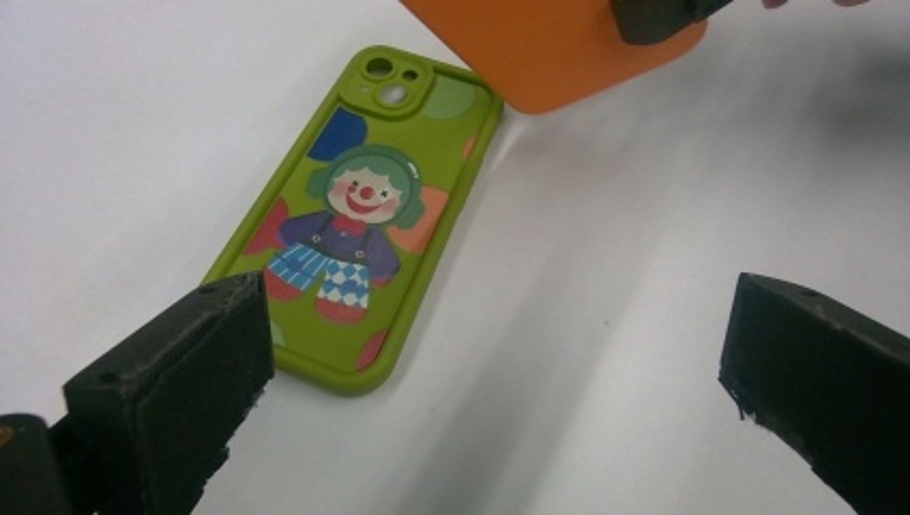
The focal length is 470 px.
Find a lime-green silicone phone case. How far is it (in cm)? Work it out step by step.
Pixel: (346, 228)
Edges: (273, 176), (441, 248)
Size in pixels = sqrt((441 - 273)^2 + (248 - 176)^2) = 183 px
Real size ≈ 7.3 cm
Depth = focal length * real size / size in pixels = 470 * 7.3 / 183 = 18.7 cm
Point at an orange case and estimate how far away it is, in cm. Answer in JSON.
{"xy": [544, 48], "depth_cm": 15.8}
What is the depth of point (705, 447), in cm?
16.1
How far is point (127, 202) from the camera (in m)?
0.195
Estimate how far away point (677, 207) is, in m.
0.203
